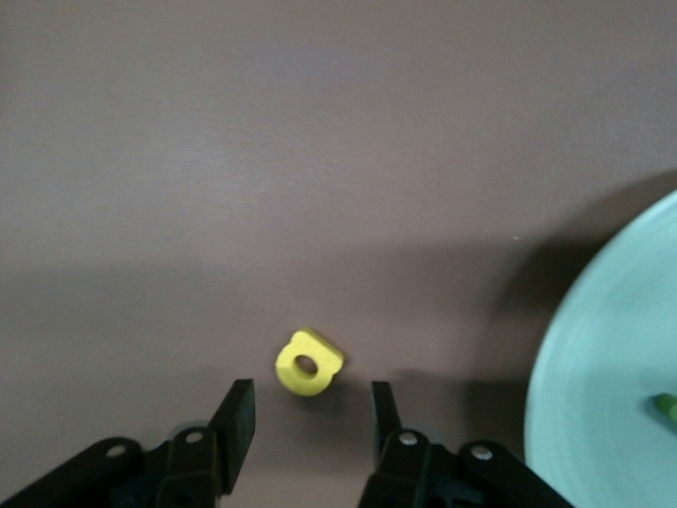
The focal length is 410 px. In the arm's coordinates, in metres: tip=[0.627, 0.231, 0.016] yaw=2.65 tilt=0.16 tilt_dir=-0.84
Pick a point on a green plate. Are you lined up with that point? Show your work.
Green plate: pixel (614, 360)
Going straight down, the gripper lands at: (320, 392)
Offset right in the picture ≈ 0.115 m
Offset up in the picture ≈ 0.018 m
Picture right, in the arm's axes = (cos(yaw), sin(yaw)) = (cos(2.65), sin(2.65)) = (-0.882, 0.472)
Picture up, in the arm's axes = (-sin(yaw), cos(yaw)) = (-0.472, -0.882)
Move = offset right * picture right + offset up * picture up = 0.115 * (-0.882, 0.472) + 0.018 * (-0.472, -0.882) = (-0.110, 0.038) m
New position = tip + move = (0.627, 0.231) + (-0.110, 0.038) = (0.517, 0.269) m
Distance to move = sqrt((-0.110)^2 + 0.038^2) = 0.116 m
Lined up (within 0.02 m)? 0.116 >= 0.02, so no
